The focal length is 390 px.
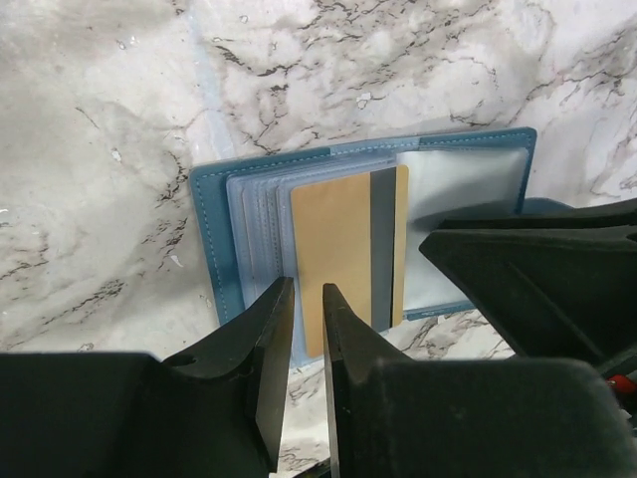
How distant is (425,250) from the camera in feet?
0.60

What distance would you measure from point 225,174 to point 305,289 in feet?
0.19

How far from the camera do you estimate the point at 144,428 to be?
1.39 inches

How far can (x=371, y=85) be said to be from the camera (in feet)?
0.54

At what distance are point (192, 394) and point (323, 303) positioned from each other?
8.0 cm

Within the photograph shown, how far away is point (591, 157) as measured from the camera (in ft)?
0.80

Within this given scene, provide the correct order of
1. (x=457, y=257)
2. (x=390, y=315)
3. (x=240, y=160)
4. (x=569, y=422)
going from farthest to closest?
1. (x=390, y=315)
2. (x=457, y=257)
3. (x=240, y=160)
4. (x=569, y=422)

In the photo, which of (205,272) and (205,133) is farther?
(205,272)

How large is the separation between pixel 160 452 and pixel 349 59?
0.15 m

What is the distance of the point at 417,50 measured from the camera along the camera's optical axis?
165mm

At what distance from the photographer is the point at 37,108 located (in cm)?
12.0

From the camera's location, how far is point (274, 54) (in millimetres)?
143

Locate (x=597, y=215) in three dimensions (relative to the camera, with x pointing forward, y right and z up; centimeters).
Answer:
(15.6, 11.2, 1.1)

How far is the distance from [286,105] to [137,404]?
136 mm

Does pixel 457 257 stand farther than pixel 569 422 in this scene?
Yes

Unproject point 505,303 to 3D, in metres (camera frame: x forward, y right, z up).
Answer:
(0.164, 0.078, -0.025)

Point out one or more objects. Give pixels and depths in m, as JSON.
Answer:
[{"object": "gold credit card", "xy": [343, 249], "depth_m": 0.169}]

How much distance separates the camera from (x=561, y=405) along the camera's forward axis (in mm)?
30
